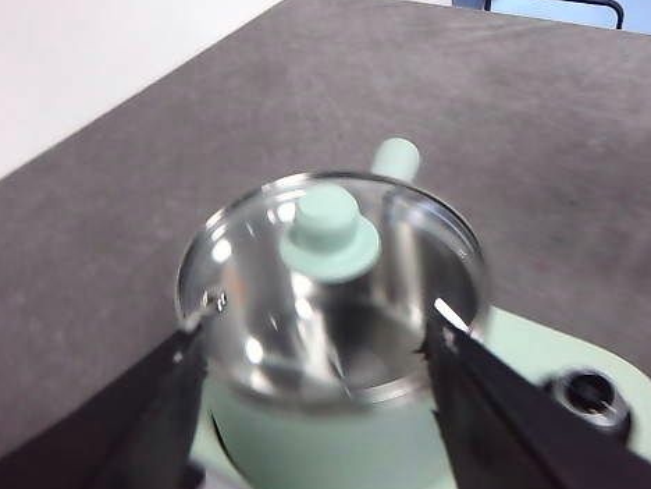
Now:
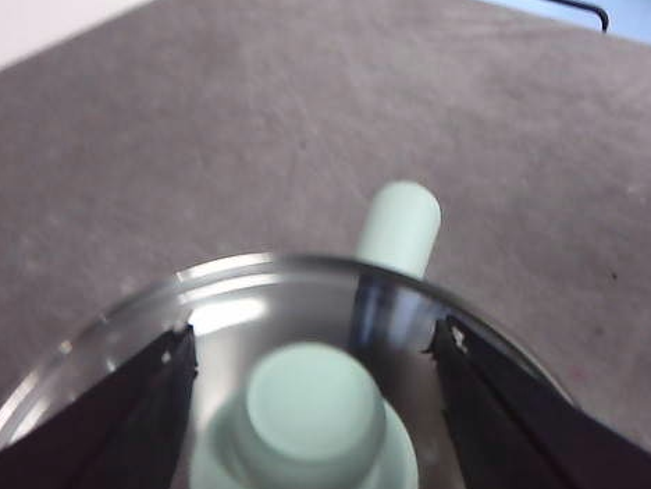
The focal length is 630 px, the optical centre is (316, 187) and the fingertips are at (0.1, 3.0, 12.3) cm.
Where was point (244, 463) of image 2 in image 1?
[302, 234]
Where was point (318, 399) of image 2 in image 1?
[331, 204]
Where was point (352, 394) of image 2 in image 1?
[346, 203]
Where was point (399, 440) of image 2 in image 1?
[371, 228]
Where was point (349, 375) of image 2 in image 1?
[344, 195]
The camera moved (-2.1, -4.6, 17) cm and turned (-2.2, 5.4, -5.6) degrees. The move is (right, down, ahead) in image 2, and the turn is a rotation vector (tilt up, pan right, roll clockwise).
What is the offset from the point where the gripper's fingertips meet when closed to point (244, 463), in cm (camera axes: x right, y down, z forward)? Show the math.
In image 1: (302, 234)
Lens distortion: small
Without the rotation = (302, 234) rotated by (2.2, -5.4, 5.6) degrees = (239, 205)
Disparity in y = 205 - 463 = -258 px
Pixels from centre = 205 - 187 = 18 px
Depth = (focal length * move down - pixels from centre * move ahead) / disparity = (630 * (-4.6) - 18 * 17) / (-258) = (-2898 - 306) / (-258) = -3204 / (-258) = 12.4 cm
Right of the camera = (x - centre x) * depth / focal length = (244 - 316) * 12.4 / 630 = -1.4 cm
Down from the camera = (y - centre y) * depth / focal length = (463 - 187) * 12.4 / 630 = 5.4 cm
From the fingertips = (right, down, depth) - fingertips = (-1.4, 5.4, 12.4) - (0.1, 3.0, 12.3) = (-1.5, 2.4, 0.1) cm
If I closed now, would that point be between the fingertips? no
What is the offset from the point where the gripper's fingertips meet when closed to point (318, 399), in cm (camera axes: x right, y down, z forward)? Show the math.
In image 1: (331, 204)
Lens distortion: small
Without the rotation = (331, 204) rotated by (2.2, -5.4, 5.6) degrees = (271, 178)
Disparity in y = 178 - 399 = -221 px
Pixels from centre = 178 - 187 = -9 px
Depth = (focal length * move down - pixels from centre * move ahead) / disparity = (630 * (-4.6) - (-9) * 17) / (-221) = (-2898 - (-153)) / (-221) = -2745 / (-221) = 12.4 cm
Right of the camera = (x - centre x) * depth / focal length = (318 - 316) * 12.4 / 630 = 0.0 cm
Down from the camera = (y - centre y) * depth / focal length = (399 - 187) * 12.4 / 630 = 4.2 cm
From the fingertips = (right, down, depth) - fingertips = (0.0, 4.2, 12.4) - (0.1, 3.0, 12.3) = (-0.1, 1.2, 0.1) cm
If I closed now, would that point be between the fingertips? maybe
